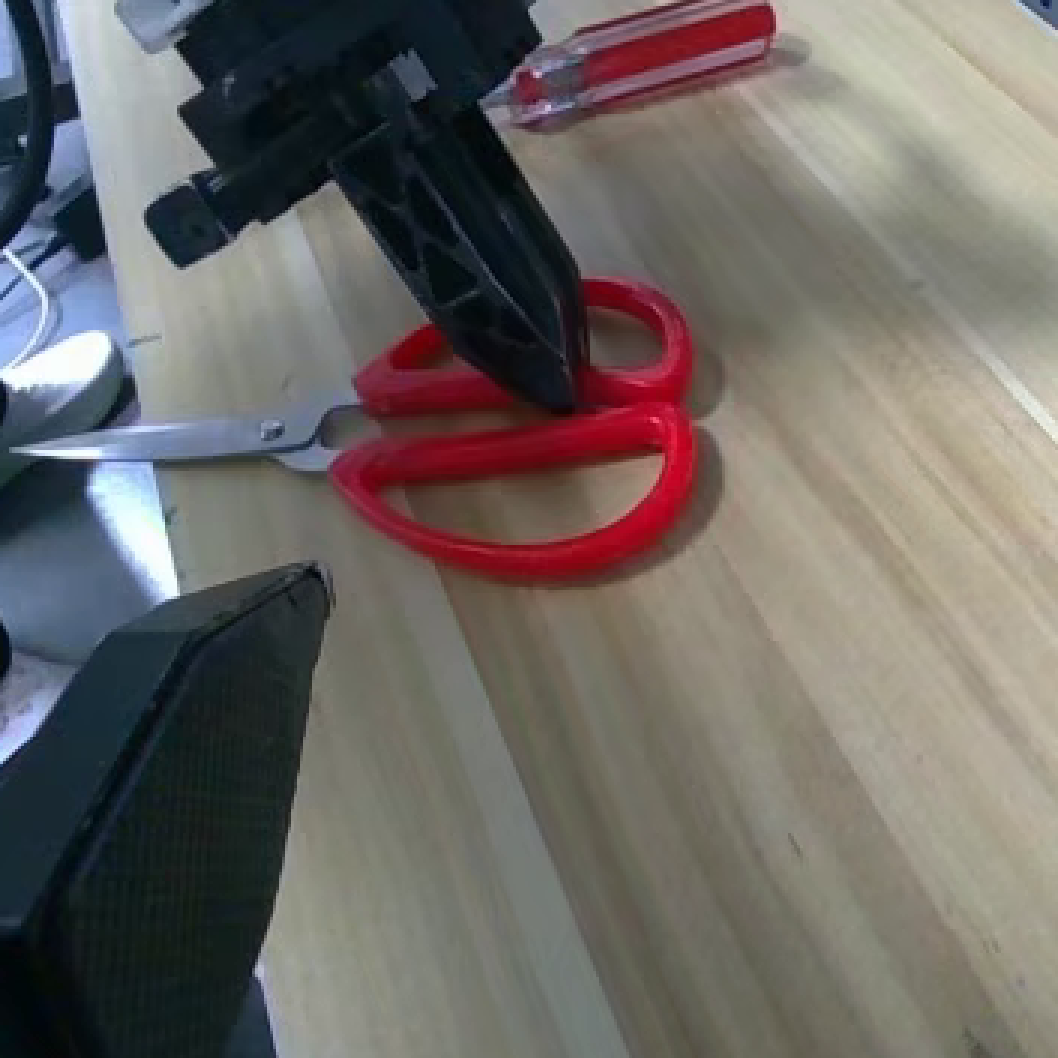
Would a 5cm slot accommodate the screwdriver widthwise?
Options: No | Yes
Yes
Let me know the length of the screwdriver.
Options: 9cm | 13cm | 21cm
9cm
Give the depth of the screwdriver relative to the camera.
Options: 69cm | 35cm | 18cm | 135cm
35cm
